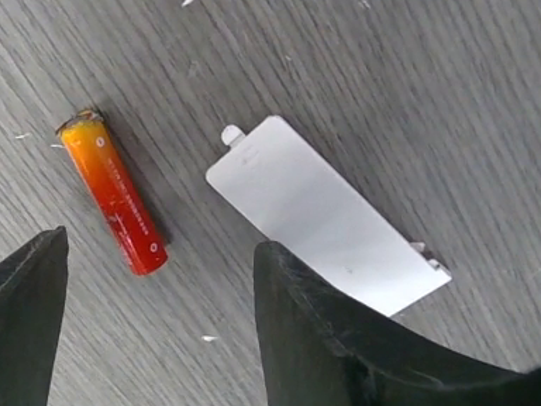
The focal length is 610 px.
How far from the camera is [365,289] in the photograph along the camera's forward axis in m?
0.16

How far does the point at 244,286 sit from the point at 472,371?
94 millimetres

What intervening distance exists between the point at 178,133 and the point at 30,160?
0.132 feet

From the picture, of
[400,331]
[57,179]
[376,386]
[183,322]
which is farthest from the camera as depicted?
[183,322]

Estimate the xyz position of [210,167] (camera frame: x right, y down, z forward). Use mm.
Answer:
(-15, -9, 148)

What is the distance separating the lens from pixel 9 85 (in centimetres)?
13.9

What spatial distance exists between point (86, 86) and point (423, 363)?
98mm

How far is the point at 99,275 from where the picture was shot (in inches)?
6.56

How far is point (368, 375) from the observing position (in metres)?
0.07

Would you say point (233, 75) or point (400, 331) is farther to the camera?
point (233, 75)

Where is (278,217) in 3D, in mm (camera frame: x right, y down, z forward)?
(1, 4, 150)

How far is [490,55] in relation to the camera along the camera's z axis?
133 millimetres

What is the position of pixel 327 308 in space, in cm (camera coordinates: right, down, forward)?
(0.9, 1.7, 10.0)

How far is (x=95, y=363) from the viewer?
18.4 cm

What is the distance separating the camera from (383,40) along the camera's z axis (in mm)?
132

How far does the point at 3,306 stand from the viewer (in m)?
0.09

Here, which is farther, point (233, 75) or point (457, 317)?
point (457, 317)

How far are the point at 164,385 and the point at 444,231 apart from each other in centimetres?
9.4

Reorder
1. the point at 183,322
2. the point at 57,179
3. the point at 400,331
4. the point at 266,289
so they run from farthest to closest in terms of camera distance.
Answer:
the point at 183,322, the point at 57,179, the point at 266,289, the point at 400,331

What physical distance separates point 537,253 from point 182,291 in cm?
8.8

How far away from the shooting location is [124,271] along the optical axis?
0.17 metres

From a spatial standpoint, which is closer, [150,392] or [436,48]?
[436,48]

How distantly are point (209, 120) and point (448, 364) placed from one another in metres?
0.08
